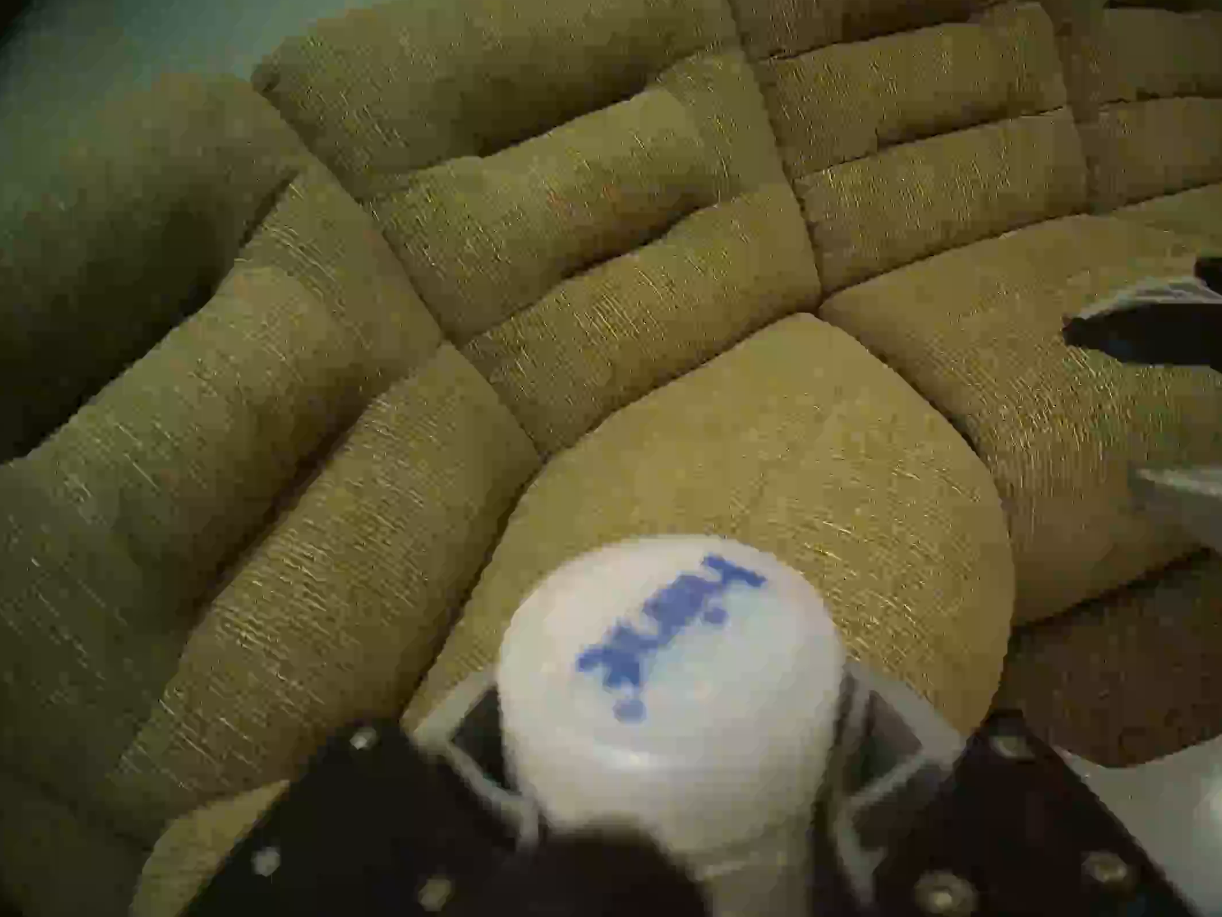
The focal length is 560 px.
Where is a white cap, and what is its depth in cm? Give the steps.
Location: (671, 672)
Edges: (499, 655), (834, 721)
Span in pixels = √((834 - 499)² + (721 - 655)²) = 341 px
Physical span ≈ 5.1 cm
Depth = focal length × physical span / span in pixels = 560 × 5.1 / 341 = 8.4 cm
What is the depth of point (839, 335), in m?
0.840
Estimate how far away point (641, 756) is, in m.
0.069
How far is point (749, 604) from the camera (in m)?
0.090
